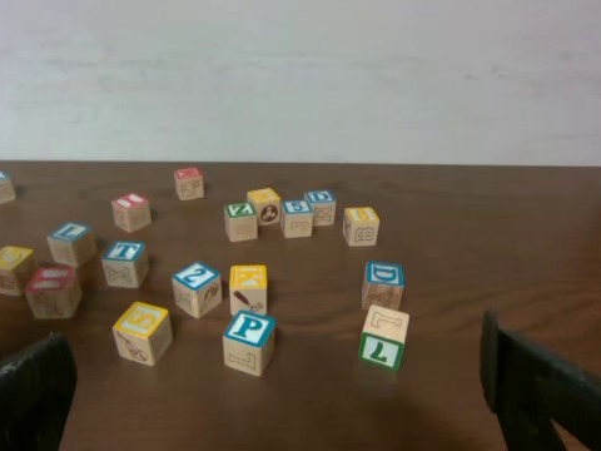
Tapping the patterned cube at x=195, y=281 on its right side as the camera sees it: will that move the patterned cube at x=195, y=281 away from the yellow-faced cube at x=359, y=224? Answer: yes
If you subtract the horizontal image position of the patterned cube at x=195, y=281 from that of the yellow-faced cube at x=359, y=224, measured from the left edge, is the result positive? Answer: yes
